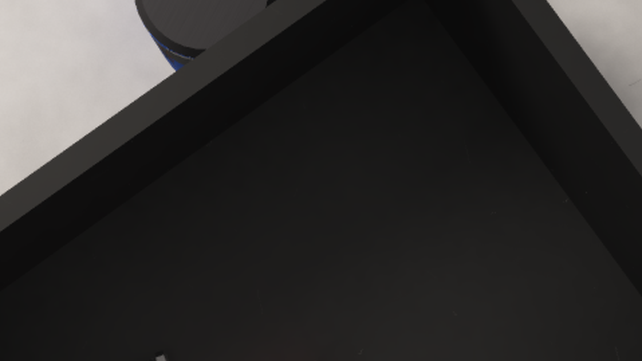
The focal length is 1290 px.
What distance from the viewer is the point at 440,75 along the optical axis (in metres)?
0.771

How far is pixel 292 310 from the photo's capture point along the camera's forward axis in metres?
0.759

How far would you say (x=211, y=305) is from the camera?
0.759 m

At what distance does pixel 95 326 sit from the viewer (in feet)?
2.486

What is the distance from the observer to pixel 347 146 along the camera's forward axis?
0.767 m

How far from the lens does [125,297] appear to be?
75.9cm

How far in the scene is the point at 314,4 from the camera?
0.604m

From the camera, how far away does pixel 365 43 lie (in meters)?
0.772
